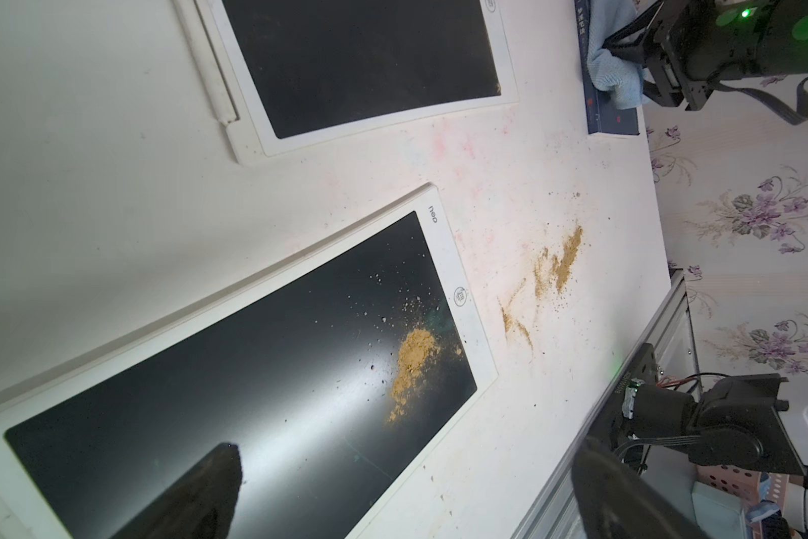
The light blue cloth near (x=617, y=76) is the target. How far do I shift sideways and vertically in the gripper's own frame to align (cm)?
Shift 23.4 centimeters right and 9.3 centimeters up.
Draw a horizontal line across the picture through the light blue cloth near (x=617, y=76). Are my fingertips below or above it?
In the picture, the fingertips are below the light blue cloth near (x=617, y=76).
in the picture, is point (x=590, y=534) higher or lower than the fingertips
Point (x=590, y=534) is lower in the picture.
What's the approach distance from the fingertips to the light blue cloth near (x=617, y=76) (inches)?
It's 14.3 inches.
